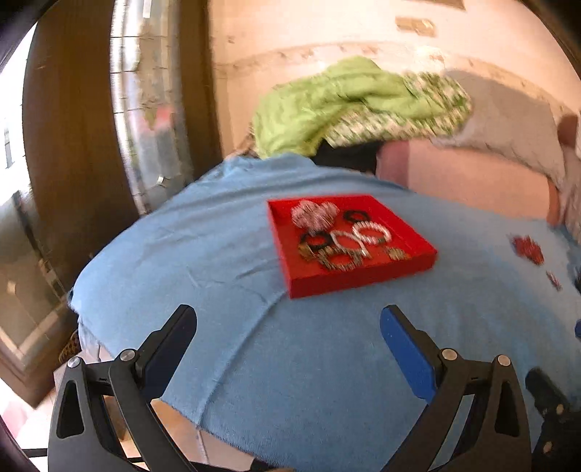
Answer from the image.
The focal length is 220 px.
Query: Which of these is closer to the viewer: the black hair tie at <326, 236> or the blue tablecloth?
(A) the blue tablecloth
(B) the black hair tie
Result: (A)
